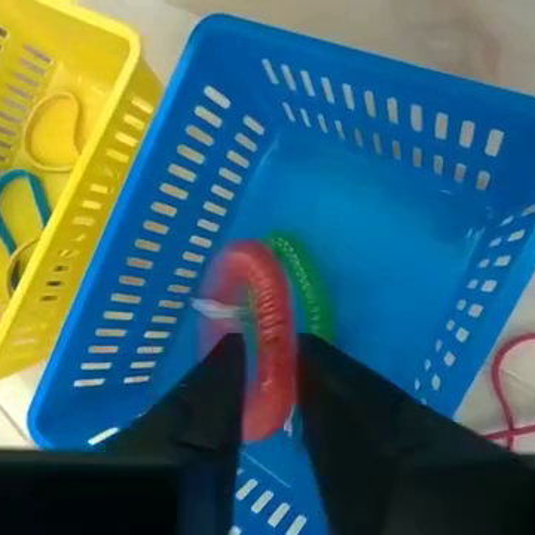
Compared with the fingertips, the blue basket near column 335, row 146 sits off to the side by 0.030m right.
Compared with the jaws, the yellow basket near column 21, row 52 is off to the left.
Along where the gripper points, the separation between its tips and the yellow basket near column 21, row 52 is 0.160m.
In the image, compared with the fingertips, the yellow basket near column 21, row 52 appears higher.
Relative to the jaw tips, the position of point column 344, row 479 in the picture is lower.
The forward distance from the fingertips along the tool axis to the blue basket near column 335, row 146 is 0.087m.
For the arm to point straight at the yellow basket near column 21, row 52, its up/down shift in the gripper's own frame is 0.073m up.
